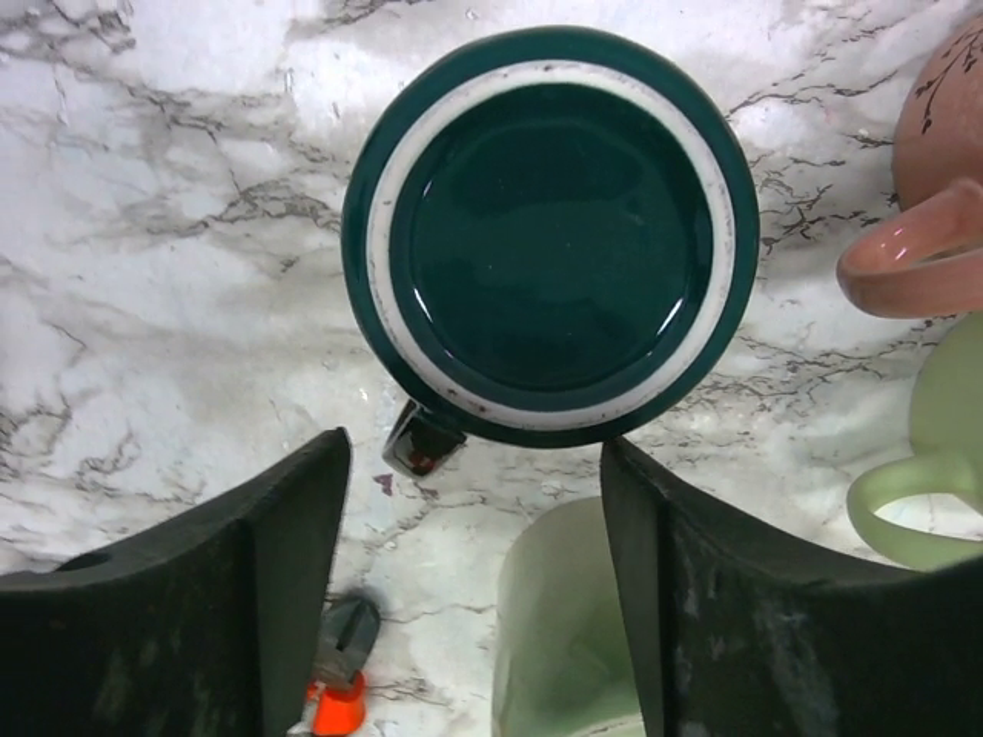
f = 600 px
[request] Counting pixel columns from the left edge, does the dark green mug sit in a lower-numbered column than the handle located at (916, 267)?
[reply] yes
[request] If this photo were rotated a quarter turn clockwise, which part would the handle end up in, top or bottom?
[reply] bottom
